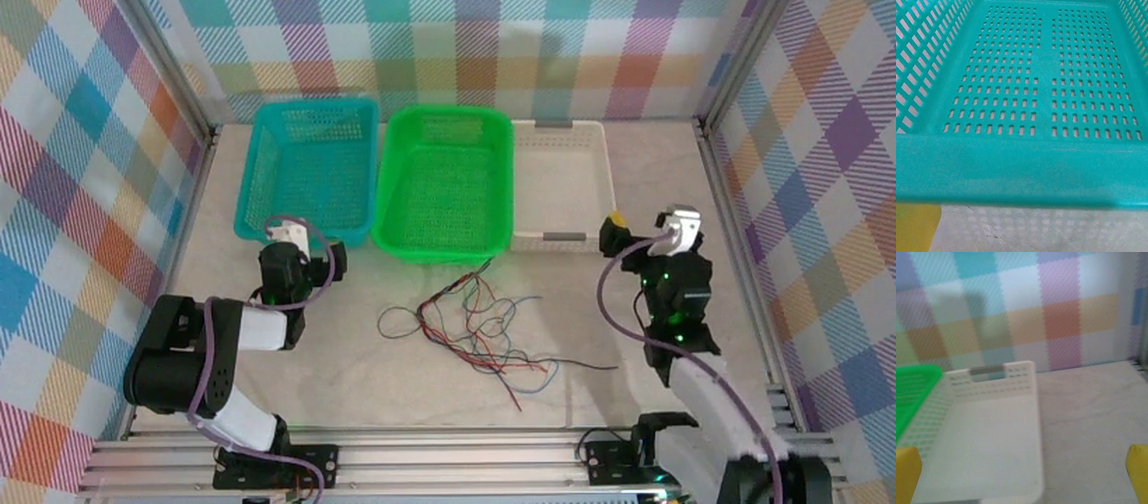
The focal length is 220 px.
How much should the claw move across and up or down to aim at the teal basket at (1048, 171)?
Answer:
right by 0.0 cm, up by 3.1 cm
